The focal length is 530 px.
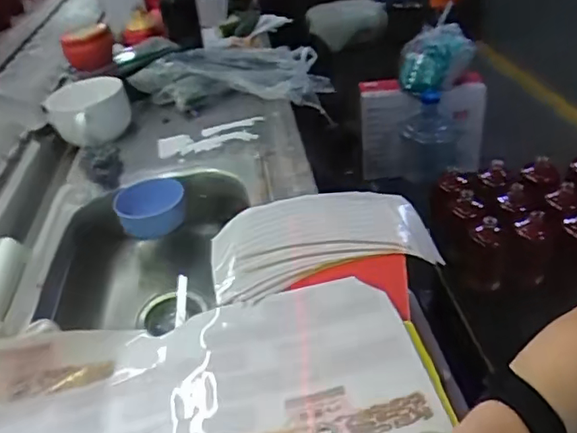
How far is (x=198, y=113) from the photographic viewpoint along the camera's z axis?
102.1 cm

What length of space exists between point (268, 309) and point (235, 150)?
1.306 feet

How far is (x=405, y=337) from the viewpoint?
0.532 m

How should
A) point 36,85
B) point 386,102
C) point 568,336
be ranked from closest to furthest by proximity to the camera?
1. point 568,336
2. point 36,85
3. point 386,102

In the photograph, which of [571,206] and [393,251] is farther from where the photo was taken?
[571,206]

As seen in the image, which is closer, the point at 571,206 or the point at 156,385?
the point at 156,385

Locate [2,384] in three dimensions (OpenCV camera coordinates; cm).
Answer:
(-27.8, 16.3, 51.2)

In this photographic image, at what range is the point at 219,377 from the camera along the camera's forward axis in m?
0.523

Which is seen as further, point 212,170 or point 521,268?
point 521,268

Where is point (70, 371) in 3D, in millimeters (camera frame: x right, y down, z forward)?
(-229, 163, 554)

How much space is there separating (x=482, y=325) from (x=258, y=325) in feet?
2.229

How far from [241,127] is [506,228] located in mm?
559

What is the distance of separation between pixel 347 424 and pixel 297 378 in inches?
2.62

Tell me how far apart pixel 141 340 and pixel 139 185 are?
364 mm

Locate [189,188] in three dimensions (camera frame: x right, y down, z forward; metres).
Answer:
(-0.166, -0.047, 0.882)

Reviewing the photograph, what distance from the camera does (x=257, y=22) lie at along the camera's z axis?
1598 mm

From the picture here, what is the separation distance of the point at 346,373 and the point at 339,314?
0.254 feet

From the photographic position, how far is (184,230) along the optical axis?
893 mm

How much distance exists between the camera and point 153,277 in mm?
868

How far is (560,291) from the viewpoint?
106.8cm

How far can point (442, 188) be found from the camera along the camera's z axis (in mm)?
1134

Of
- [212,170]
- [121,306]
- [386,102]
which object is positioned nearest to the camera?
[212,170]

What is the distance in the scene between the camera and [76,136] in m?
0.986
